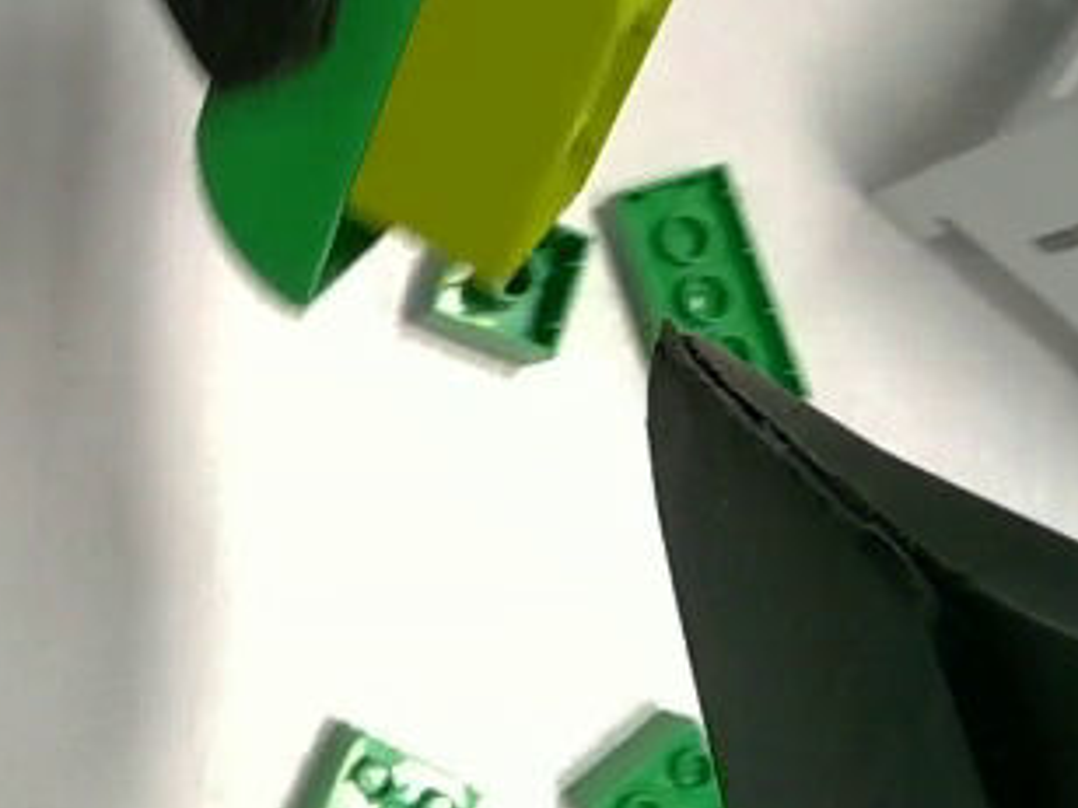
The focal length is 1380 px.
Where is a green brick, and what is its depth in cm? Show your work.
Pixel: (691, 271)
Opposite edges: (639, 320), (761, 276)
Size in the image = √((761 − 639)² + (320 − 276)²) = 130 px
Real size ≈ 3.5 cm
Depth = focal length × real size ÷ size in the image = 1380 × 3.5 ÷ 130 = 37.2 cm
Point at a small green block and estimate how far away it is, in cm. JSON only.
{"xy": [652, 802], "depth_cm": 30.5}
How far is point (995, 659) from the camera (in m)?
0.075
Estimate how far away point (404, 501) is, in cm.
33.3
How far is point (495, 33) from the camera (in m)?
0.132
